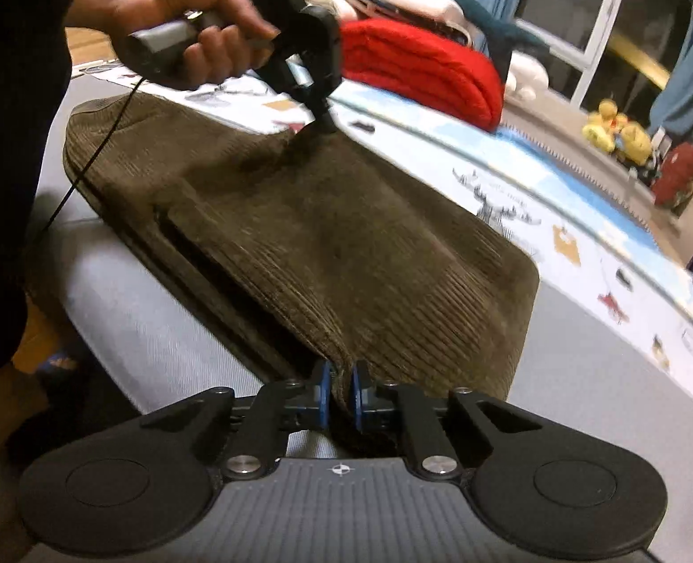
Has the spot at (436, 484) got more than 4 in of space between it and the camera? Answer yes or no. No
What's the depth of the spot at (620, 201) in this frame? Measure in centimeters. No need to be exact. 107 cm
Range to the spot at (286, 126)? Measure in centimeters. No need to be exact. 53 cm
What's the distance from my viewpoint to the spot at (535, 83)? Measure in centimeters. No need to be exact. 110 cm
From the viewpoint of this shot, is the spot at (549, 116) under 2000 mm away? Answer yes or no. Yes
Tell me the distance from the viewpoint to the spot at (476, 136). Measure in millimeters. 800 mm
